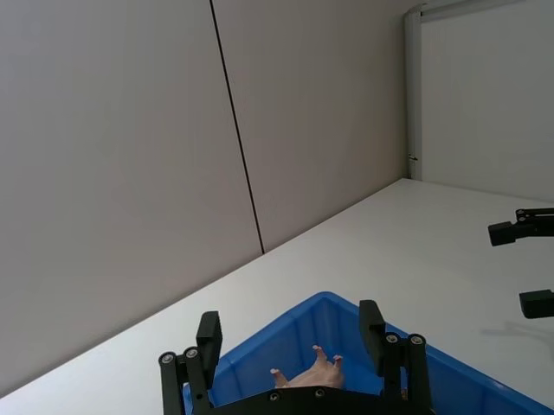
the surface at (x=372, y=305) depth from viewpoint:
6.7 inches
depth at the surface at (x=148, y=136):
17.2 inches
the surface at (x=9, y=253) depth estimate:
14.5 inches
